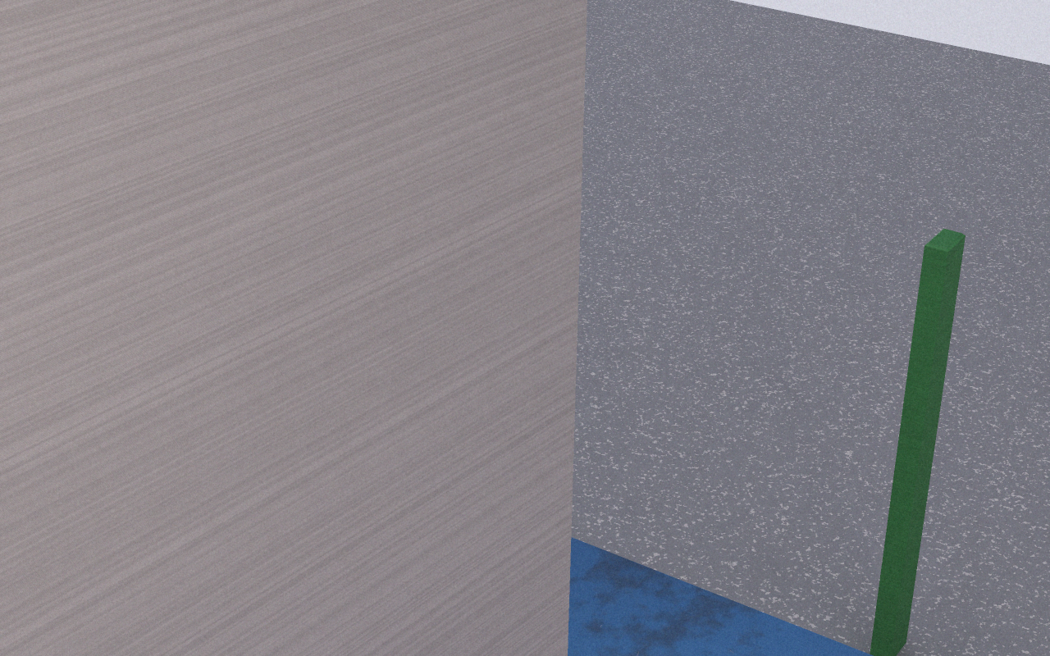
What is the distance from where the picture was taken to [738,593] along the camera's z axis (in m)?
2.660

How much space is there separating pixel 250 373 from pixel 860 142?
399.7cm

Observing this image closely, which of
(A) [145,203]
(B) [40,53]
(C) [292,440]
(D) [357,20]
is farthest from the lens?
(C) [292,440]

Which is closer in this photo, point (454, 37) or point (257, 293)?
point (257, 293)

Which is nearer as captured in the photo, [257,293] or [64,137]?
[64,137]

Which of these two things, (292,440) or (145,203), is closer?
(145,203)

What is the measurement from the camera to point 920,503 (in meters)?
2.411

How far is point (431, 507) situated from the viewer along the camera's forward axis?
1.675 ft

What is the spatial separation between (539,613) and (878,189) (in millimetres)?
3579

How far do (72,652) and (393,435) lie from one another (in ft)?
0.366

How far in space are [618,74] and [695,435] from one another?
6.121 feet

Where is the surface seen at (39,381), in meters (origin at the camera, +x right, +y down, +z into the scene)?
(-0.106, 0.012, 0.379)

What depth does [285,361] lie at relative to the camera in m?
0.440

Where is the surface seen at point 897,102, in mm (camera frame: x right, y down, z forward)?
(979, -591, 4543)

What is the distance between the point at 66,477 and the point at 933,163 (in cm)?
396.5

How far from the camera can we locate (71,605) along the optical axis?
0.408 metres

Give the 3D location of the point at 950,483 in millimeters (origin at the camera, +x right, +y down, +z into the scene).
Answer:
(722, 264, 2939)

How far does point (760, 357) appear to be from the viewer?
3.318 m

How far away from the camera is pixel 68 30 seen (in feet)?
1.167

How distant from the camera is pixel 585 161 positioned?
416.8 centimetres

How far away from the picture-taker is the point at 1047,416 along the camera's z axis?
3.137 metres

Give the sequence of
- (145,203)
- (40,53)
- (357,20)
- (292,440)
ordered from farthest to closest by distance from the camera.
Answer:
(292,440), (357,20), (145,203), (40,53)

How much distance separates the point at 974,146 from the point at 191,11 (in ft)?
13.439
